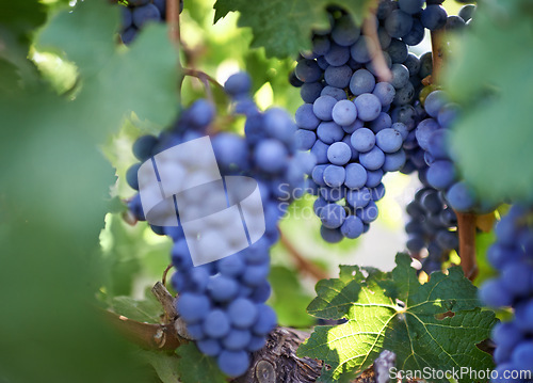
Operator: Not the length, the width: how wide is the single grape seen at (271,156)? Measure in mm. Just the number.
Robot: 15
Operator: What is the maximum extent of the bunch of purple grapes seen at (244,271)? Measure in mm. Just the number.
Robot: 141
Operator: What's the range from the camera to the single grape seen at (271,156)? Measure in mm. Just the number.
Robot: 388
